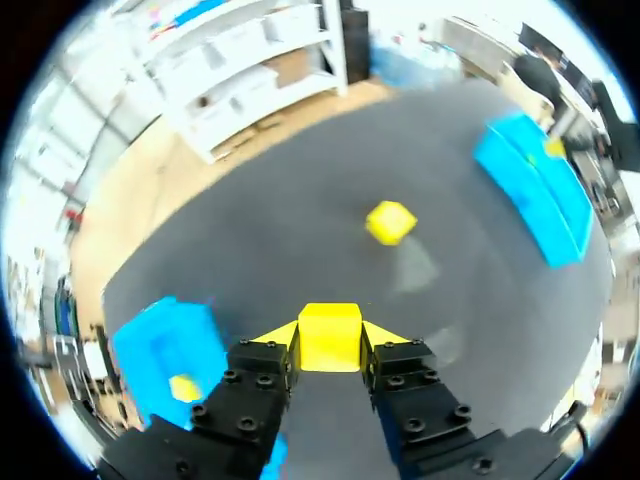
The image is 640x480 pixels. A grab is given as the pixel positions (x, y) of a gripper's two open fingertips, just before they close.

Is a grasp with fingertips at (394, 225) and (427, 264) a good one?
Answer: No

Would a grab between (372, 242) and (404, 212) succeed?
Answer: Yes

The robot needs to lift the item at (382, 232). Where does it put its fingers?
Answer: [[367, 246], [408, 208]]

